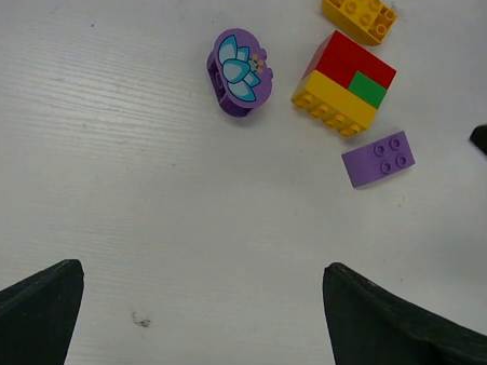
* **lateral correction for the yellow brick @ [352, 8]:** right 12.0 centimetres
* **lateral correction for the purple lego @ [237, 67]:** right 2.1 centimetres
* **lateral correction for the orange-yellow brick @ [325, 99]:** right 9.3 centimetres
* **forward distance from the fingertips along the gripper's pointing direction to the yellow brick @ [352, 8]:** 28.3 centimetres
* **fingers to the orange-yellow brick @ [325, 99] forward along the gripper's axis:** 20.8 centimetres
